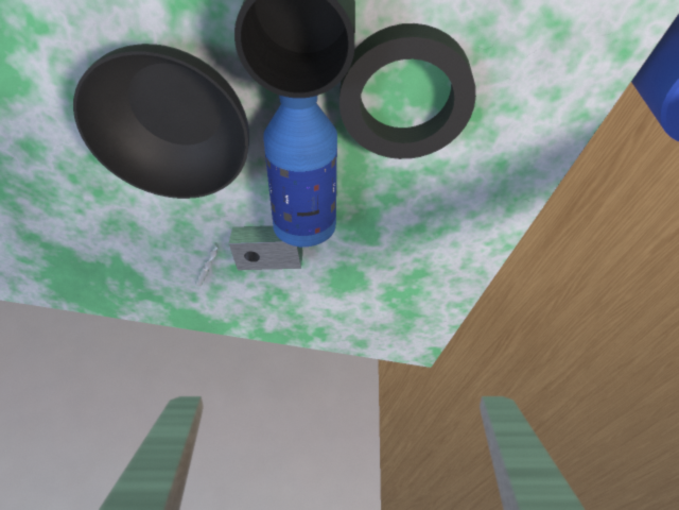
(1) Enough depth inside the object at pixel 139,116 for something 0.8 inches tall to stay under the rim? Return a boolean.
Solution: true
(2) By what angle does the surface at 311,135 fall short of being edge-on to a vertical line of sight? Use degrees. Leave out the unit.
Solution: 48
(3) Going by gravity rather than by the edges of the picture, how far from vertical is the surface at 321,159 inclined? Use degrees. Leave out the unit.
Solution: 50
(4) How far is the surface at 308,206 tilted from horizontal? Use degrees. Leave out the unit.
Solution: 14
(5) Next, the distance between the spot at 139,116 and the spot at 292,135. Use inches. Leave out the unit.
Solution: 5.9
